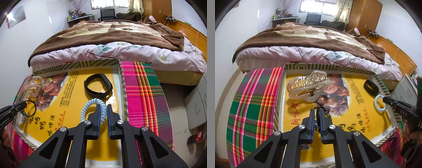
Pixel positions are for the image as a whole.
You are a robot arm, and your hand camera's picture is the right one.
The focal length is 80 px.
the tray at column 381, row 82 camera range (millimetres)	223
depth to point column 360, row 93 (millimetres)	212
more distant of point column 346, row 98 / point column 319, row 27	point column 319, row 27
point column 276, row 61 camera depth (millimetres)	438
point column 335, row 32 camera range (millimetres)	1181
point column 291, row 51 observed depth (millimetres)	423
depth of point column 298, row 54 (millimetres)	434
